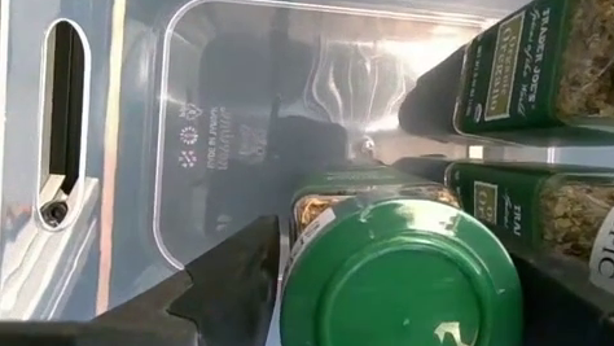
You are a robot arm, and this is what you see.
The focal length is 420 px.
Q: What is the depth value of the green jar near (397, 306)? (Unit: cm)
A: 7.2
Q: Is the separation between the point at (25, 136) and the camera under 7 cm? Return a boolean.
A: False
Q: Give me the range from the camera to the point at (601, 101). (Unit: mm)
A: 100
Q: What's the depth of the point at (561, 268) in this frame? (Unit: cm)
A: 7.2
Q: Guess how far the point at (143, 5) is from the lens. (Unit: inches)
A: 7.1
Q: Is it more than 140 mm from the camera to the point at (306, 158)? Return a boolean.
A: True
